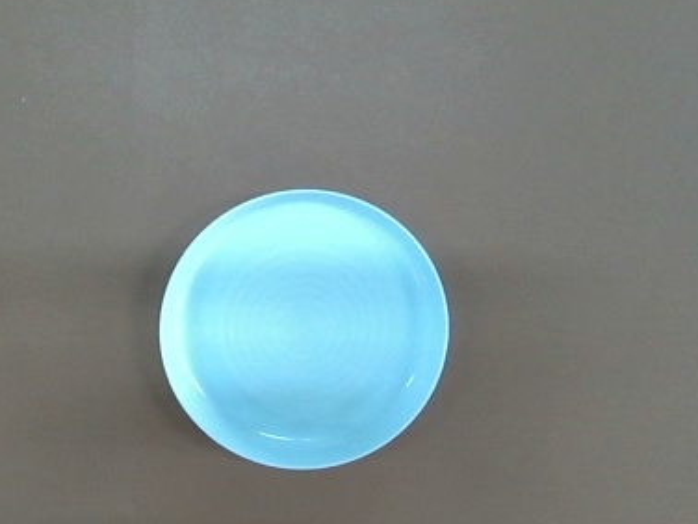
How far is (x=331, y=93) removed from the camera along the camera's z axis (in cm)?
45.3

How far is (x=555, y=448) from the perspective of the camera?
0.511 metres

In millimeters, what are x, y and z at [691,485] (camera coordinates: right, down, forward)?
(244, 161, 528)

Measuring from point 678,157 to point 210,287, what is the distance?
30.9 cm

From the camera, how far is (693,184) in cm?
49.1

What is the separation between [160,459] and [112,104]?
9.33 inches

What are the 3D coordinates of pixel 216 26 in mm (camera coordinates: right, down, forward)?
(-81, -141, 438)

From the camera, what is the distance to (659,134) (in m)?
0.483

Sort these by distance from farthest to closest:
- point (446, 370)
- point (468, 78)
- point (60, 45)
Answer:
point (446, 370), point (468, 78), point (60, 45)

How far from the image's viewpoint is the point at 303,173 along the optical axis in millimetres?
458

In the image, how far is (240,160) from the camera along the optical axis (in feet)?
1.484

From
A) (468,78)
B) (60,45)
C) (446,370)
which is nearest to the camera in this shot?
(60,45)

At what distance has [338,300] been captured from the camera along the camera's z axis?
1.542ft

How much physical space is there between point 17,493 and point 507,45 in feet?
1.438

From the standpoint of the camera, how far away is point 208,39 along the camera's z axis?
0.439 m

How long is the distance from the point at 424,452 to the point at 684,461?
0.186 m

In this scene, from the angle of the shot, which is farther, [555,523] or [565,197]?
[555,523]

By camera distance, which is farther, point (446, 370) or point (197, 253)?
point (446, 370)

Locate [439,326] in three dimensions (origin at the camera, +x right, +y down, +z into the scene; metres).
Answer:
(0.057, 0.042, 0.470)

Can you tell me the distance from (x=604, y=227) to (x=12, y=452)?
1.393 ft

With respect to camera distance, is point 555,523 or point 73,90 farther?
point 555,523

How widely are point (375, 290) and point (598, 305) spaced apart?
0.494 feet

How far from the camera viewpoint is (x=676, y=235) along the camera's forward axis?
495 millimetres
